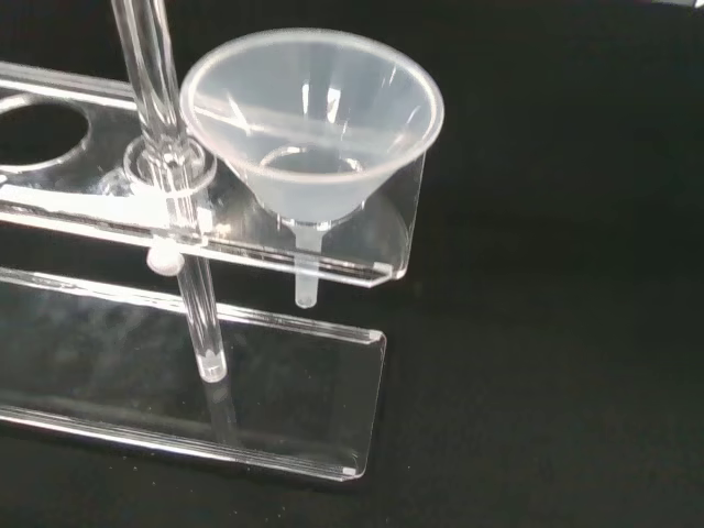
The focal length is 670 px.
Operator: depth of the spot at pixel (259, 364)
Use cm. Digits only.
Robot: 40.9
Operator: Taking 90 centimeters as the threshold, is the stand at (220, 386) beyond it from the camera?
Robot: No.
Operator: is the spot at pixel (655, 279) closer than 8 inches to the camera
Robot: No.
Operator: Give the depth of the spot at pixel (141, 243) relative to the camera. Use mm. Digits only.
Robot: 249
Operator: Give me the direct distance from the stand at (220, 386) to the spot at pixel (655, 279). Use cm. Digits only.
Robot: 30.6
